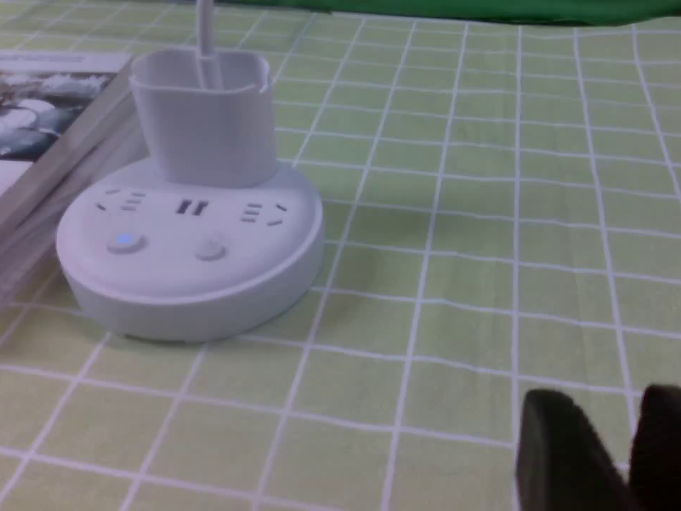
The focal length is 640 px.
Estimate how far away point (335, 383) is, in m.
0.285
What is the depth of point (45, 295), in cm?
32.6
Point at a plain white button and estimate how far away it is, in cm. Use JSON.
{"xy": [126, 242], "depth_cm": 30.6}
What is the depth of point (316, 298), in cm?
32.6
